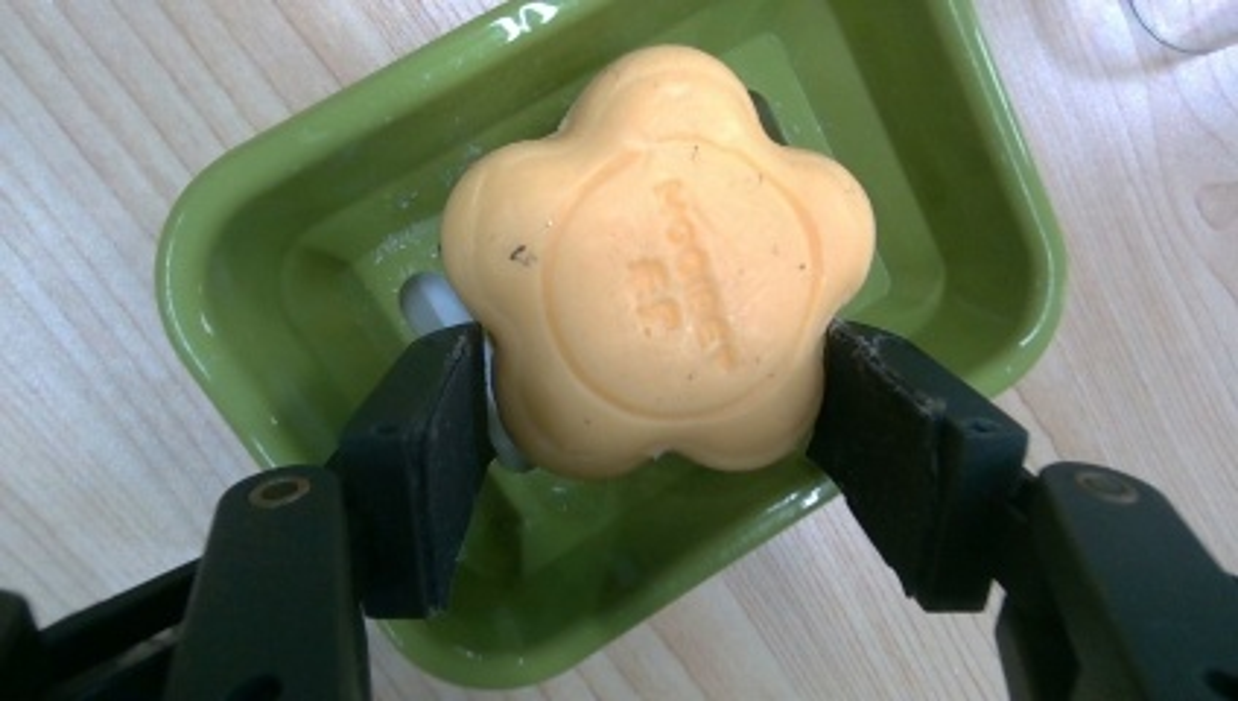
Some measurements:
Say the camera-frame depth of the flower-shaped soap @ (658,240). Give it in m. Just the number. 0.070
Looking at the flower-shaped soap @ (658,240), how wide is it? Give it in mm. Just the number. 49
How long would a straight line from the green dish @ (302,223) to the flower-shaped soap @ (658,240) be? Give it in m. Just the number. 0.062
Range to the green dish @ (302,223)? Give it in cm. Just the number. 9.9
